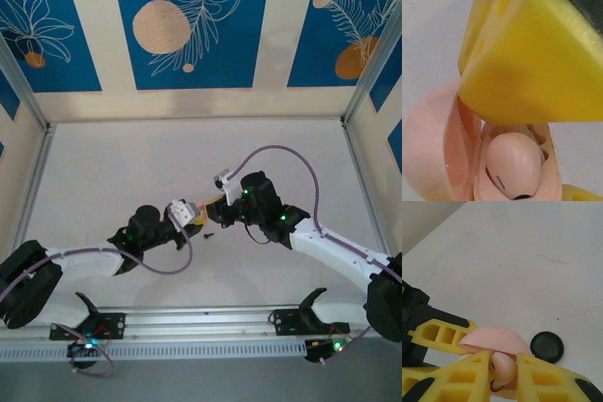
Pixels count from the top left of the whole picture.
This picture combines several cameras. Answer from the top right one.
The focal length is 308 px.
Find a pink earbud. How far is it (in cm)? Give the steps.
Position in the image: (513, 169)
Edges: (514, 132), (514, 199)
Size in pixels = 199 − 132 = 67 px
Physical size ≈ 1.5 cm
Distance = focal length × physical size ÷ size in pixels = 308 × 1.5 ÷ 67 = 6.9 cm
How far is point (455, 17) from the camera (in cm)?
49.2
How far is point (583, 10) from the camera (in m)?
0.05
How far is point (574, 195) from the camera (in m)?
0.08
